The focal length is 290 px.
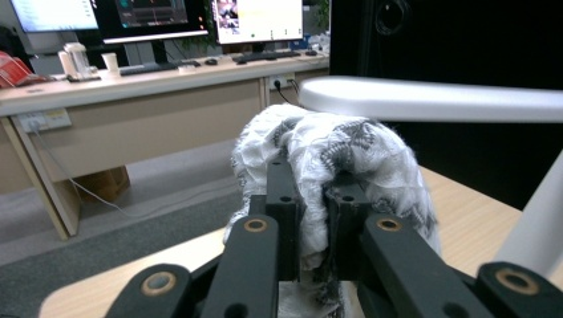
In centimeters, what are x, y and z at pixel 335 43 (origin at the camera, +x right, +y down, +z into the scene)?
(27.9, -60.4, 148.7)

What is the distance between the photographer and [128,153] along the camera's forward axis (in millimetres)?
1503

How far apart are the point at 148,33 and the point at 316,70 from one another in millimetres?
1026

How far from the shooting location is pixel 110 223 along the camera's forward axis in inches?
63.31

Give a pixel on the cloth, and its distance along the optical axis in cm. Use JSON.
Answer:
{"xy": [332, 155], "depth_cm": 9.0}

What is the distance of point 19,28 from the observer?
3239 mm

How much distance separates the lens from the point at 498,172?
3.849 ft

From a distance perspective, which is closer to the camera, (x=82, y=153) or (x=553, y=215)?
(x=553, y=215)

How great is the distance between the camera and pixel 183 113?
1555 millimetres

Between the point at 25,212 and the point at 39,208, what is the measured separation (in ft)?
0.211

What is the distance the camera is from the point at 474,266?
0.445 metres

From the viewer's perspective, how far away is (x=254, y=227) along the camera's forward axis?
0.072 m

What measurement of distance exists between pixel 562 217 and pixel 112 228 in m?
1.796

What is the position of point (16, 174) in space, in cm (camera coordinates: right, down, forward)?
(-121.3, 6.8, 131.1)

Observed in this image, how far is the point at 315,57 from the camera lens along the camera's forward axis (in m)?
1.829

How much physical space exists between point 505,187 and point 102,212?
205.1 centimetres

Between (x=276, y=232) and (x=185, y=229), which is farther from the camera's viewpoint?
(x=185, y=229)

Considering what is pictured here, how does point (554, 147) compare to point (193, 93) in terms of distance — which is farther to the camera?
point (193, 93)
